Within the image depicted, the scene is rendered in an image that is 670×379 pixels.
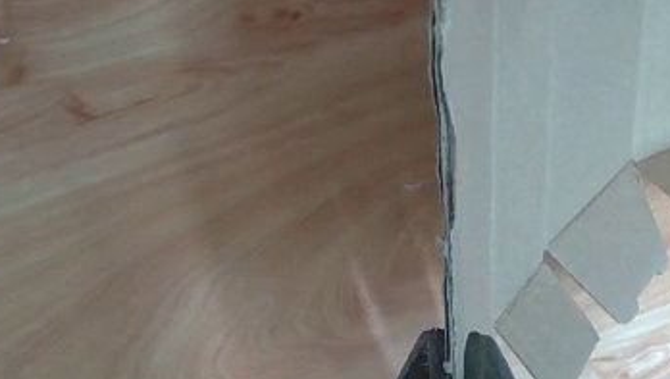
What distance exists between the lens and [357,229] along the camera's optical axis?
0.305m

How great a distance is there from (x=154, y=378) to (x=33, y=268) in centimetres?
5.1

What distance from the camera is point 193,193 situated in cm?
27.8

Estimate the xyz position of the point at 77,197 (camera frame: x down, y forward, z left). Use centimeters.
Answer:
(0.3, 26.3, 7.5)

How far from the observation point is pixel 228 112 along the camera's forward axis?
0.922ft

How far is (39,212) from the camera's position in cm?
25.9

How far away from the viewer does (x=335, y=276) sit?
0.303 meters

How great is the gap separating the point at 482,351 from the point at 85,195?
0.549ft

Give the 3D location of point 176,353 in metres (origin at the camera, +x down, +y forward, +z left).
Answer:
(0.054, 0.280, 0.051)

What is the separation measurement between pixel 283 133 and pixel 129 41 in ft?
0.184

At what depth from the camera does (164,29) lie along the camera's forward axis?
0.270 metres

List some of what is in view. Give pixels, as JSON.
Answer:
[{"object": "sheet", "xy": [580, 14]}]

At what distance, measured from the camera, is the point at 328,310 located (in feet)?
0.993

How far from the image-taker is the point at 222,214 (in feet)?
0.929

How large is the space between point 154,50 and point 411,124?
3.73 inches
